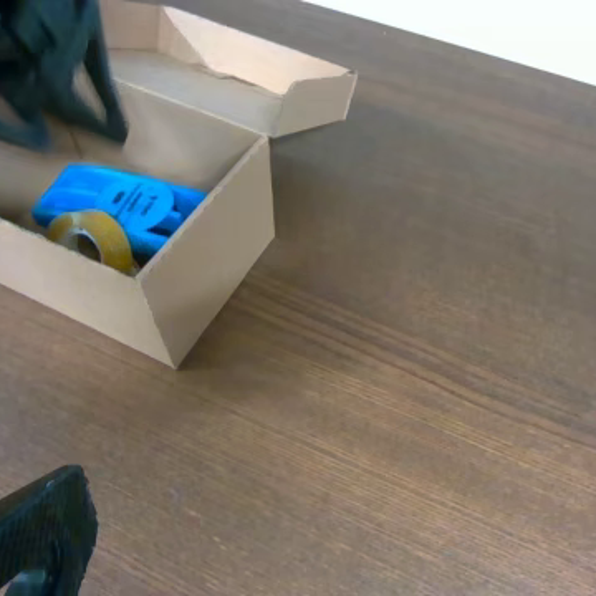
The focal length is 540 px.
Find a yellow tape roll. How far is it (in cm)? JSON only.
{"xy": [85, 230], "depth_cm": 36.2}
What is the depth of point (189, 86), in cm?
44.6
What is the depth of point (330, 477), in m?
0.33
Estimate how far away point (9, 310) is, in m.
0.38
